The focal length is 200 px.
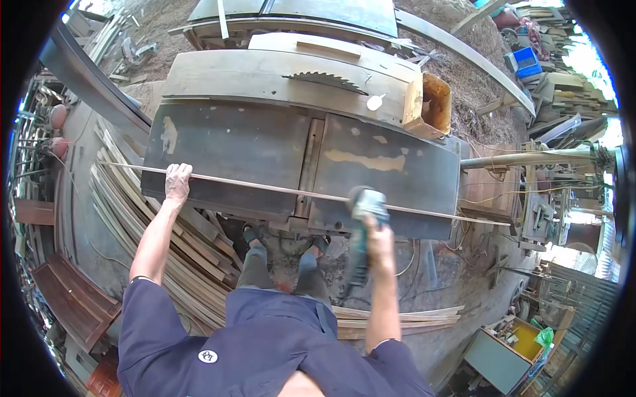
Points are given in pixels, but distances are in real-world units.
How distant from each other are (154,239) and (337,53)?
0.766 m

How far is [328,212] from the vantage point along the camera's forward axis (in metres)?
0.623

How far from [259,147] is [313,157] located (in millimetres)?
164

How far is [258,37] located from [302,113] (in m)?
0.348

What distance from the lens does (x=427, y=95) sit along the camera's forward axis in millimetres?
572

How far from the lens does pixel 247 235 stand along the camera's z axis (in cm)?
124.5

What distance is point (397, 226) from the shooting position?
0.664 m

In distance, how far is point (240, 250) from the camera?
128.5 cm

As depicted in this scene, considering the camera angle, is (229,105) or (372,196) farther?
(229,105)

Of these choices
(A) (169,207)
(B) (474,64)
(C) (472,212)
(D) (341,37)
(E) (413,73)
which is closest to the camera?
(A) (169,207)

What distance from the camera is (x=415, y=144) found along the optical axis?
66.7 centimetres

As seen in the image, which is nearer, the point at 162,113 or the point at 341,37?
the point at 162,113

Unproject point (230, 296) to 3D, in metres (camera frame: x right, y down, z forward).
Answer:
(-0.284, 0.320, 0.555)

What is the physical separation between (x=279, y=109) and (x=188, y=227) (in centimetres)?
106.1

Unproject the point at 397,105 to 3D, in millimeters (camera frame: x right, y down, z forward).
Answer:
(267, -309, 606)

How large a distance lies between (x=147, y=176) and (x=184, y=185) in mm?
206

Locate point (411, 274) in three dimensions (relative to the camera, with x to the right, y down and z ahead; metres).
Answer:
(0.785, 0.656, 1.502)

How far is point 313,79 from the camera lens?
0.535 meters

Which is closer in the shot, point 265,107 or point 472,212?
point 265,107

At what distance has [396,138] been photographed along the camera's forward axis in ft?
2.135

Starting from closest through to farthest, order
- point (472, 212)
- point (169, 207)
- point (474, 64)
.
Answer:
point (169, 207) → point (474, 64) → point (472, 212)

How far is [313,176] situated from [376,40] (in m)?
0.822

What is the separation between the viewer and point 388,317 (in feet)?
1.293
